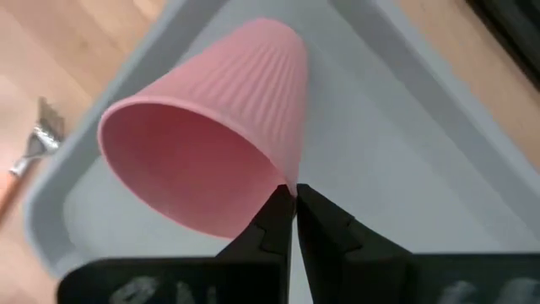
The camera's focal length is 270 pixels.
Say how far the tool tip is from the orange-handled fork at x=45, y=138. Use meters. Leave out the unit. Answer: 0.246
